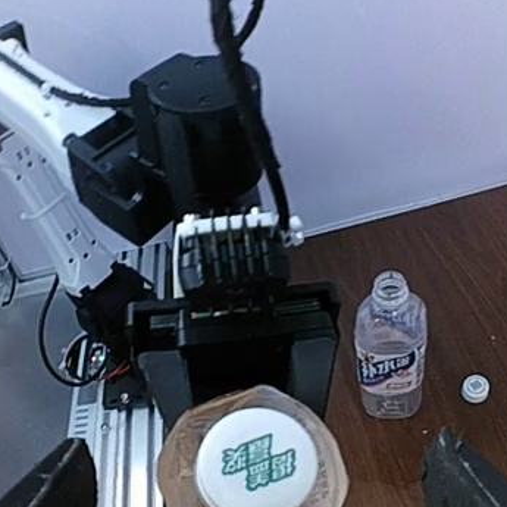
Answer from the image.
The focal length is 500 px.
Question: A speaker who always confuses left and right asks for 'the left one' of the bottle @ (390, 335) and the white cap @ (256, 457) in this picture. Which do they actually want, the white cap @ (256, 457) or the bottle @ (390, 335)? Return JSON.
Answer: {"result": "the bottle"}

Question: Which would be the incorrect pick if the instruction was 'take the one on the left in this view', the white cap @ (256, 457) or the bottle @ (390, 335)? Return JSON.
Answer: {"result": "the bottle"}

Question: With depth measured from the camera, does `depth(the white cap @ (256, 457)) < depth(the bottle @ (390, 335))` hold? Return JSON.
Answer: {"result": "yes"}

